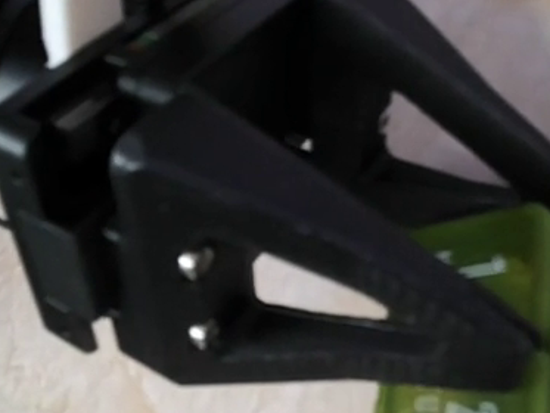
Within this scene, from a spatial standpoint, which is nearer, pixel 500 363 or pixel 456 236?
pixel 500 363

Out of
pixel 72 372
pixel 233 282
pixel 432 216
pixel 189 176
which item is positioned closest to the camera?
pixel 189 176

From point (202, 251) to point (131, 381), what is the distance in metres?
0.168

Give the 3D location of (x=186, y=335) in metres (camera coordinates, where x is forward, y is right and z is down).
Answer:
(0.151, -0.018, 0.026)

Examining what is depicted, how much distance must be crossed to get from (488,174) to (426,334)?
7.0 centimetres

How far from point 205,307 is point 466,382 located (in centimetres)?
5.2

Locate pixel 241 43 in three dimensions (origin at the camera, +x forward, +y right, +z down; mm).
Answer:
(150, -7, -33)

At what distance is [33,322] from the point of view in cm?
38.9

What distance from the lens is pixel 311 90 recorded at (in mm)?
185

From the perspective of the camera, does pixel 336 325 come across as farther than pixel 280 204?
Yes

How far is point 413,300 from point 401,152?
10.3 centimetres

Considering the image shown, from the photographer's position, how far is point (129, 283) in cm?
14.6

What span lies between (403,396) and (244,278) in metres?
0.041

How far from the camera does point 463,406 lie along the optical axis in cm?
14.1

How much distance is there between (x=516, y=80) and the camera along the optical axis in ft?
0.652

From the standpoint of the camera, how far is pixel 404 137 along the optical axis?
0.736 ft

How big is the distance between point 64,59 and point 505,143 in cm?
9.4

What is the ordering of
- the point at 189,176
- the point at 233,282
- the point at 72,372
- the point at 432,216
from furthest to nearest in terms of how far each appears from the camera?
the point at 72,372
the point at 432,216
the point at 233,282
the point at 189,176

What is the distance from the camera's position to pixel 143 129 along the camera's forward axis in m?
0.124

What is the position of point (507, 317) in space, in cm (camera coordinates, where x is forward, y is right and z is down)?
(12.6, 4.0, 1.9)

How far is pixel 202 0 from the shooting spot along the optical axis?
164 millimetres

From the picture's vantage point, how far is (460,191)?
17.9 centimetres

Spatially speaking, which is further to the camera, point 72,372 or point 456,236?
point 72,372
